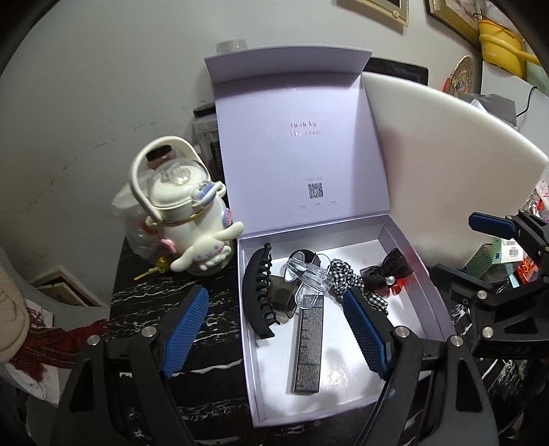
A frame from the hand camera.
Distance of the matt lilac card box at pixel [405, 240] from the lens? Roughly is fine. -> 244 millimetres
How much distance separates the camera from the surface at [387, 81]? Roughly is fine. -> 191 millimetres
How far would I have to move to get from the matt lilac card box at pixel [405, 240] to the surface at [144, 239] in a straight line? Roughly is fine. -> 367 millimetres
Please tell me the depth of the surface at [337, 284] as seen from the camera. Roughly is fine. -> 248 millimetres
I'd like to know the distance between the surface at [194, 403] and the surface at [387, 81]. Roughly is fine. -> 465 millimetres
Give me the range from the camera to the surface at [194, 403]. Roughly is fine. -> 174 millimetres
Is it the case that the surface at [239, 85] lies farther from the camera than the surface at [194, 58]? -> no
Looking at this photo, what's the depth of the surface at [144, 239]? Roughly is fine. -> 267 millimetres
